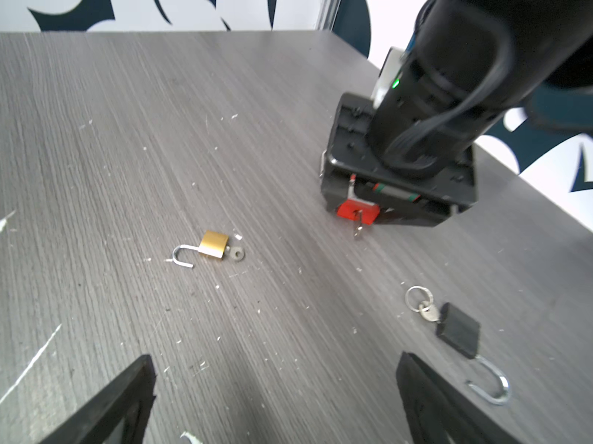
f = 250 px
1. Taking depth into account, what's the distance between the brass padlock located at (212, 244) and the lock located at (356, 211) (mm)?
144 mm
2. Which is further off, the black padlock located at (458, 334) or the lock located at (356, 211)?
the lock
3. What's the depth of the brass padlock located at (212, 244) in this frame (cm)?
20.2 cm
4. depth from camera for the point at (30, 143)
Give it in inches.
8.8 in
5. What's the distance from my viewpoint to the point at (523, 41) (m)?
0.094 m
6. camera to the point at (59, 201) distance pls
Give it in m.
0.197 m
